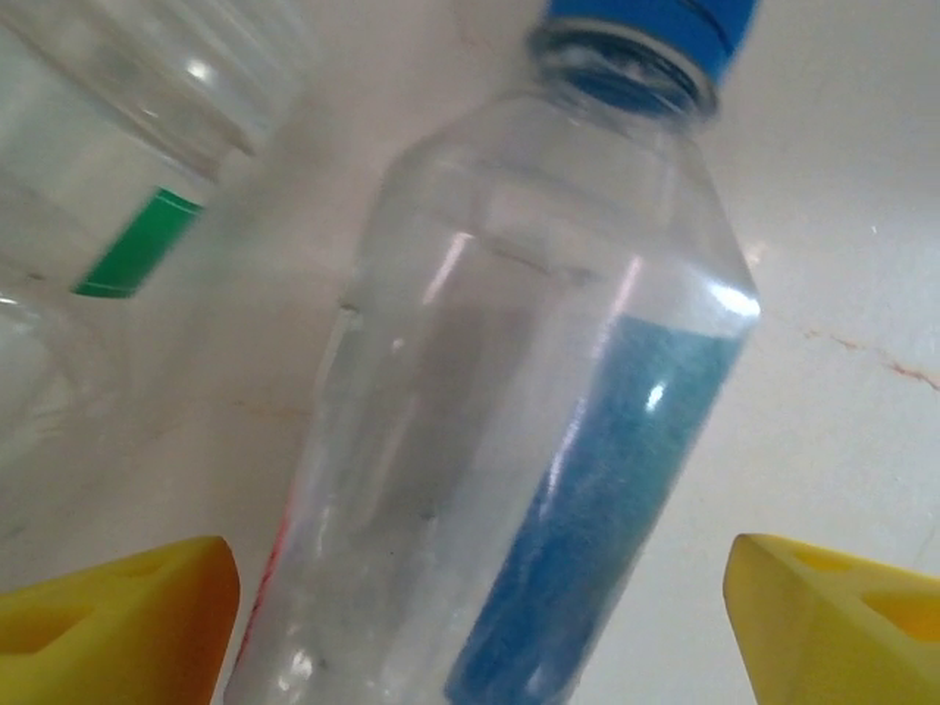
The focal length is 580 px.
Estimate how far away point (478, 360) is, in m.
0.12
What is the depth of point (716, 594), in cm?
13.5
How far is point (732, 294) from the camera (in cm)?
12.4
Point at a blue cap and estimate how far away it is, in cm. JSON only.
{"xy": [707, 30], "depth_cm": 10.2}
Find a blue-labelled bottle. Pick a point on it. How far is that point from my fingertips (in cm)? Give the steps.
Where the fingertips would meet: at (480, 566), depth ≈ 9.4 cm
Blue-labelled bottle: at (550, 315), depth ≈ 11.7 cm
Ahead = object depth - fingertip depth = 11.7 - 9.4 = 2.3 cm
Right of the fingertips ≈ 1.4 cm
Down from the fingertips ≈ -4.2 cm
Total distance = √(ahead² + right² + down²) = √(2.3² + 1.4² + (-4.2)²) = 5.0 cm
